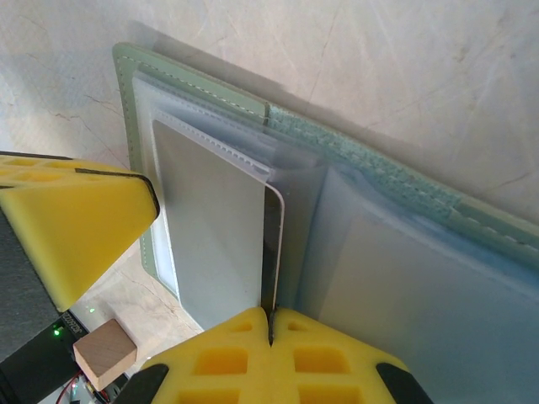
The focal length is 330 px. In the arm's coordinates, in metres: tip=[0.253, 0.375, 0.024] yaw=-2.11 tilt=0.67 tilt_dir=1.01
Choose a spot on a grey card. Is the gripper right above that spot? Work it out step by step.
Grey card: pixel (219, 227)
Where the gripper would land: (286, 311)
Offset right in the image ≈ -0.019 m
Offset up in the image ≈ 0.025 m
Image right, in the arm's axes = (cos(yaw), sin(yaw)) = (cos(-2.11), sin(-2.11)) = (-0.513, -0.858)
Image up, in the arm's axes = (-sin(yaw), cos(yaw)) = (0.858, -0.513)
Move = offset right × image right + offset up × image up = -0.019 × (-0.513, -0.858) + 0.025 × (0.858, -0.513) = (0.031, 0.003) m
Goal = tip + move = (0.253, 0.375) + (0.031, 0.003) = (0.284, 0.378) m
Length of the move = √(0.031² + 0.003²) = 0.031 m
Lined up (within 0.02 m)? 0.031 ≥ 0.02, so no
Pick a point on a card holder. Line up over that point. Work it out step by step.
Card holder: pixel (194, 82)
Where the gripper would land: (286, 311)
Offset right in the image ≈ -0.032 m
Offset up in the image ≈ 0.063 m
Image right, in the arm's axes = (cos(yaw), sin(yaw)) = (cos(-2.11), sin(-2.11)) = (-0.513, -0.858)
Image up, in the arm's axes = (-sin(yaw), cos(yaw)) = (0.858, -0.513)
Move = offset right × image right + offset up × image up = -0.032 × (-0.513, -0.858) + 0.063 × (0.858, -0.513) = (0.070, -0.005) m
Goal = tip + move = (0.253, 0.375) + (0.070, -0.005) = (0.323, 0.370) m
Length of the move = √(0.070² + (-0.005)²) = 0.070 m
Lined up already (within 0.02 m)? 0.070 ≥ 0.02, so no
